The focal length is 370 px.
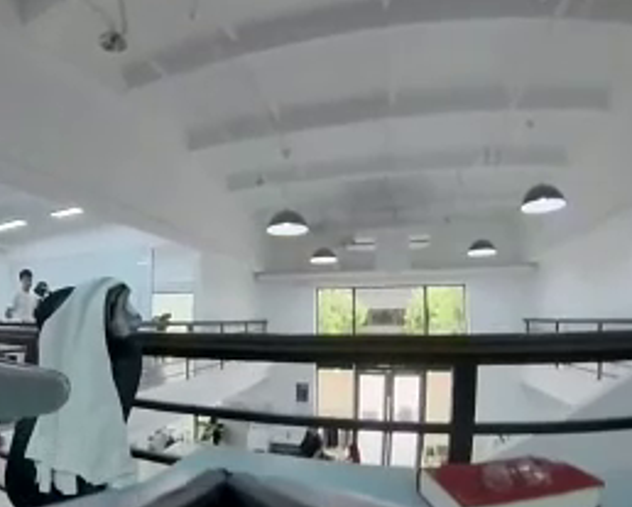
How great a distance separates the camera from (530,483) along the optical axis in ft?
1.646

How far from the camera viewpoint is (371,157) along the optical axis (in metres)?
5.496

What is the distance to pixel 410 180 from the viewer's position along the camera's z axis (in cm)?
590.6

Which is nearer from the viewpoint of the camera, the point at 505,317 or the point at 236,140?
the point at 236,140

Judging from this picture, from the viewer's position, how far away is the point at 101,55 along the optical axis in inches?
118.56

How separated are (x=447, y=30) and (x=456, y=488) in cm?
396.7

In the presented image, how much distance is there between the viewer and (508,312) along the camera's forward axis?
246.66 inches

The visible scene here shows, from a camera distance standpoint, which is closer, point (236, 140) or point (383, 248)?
point (236, 140)

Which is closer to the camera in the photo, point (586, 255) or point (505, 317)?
point (586, 255)

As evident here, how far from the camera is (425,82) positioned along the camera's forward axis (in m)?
4.162

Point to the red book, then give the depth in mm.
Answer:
[515, 491], 484 mm

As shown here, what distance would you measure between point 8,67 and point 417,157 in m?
5.086

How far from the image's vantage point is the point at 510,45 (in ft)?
11.612

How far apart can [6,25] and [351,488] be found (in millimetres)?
3784

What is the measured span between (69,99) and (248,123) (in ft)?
7.202

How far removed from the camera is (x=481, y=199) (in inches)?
243.32

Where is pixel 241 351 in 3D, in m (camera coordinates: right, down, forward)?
(-0.203, 0.271, 0.982)

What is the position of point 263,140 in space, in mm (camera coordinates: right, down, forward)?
(-671, -1515, 4855)
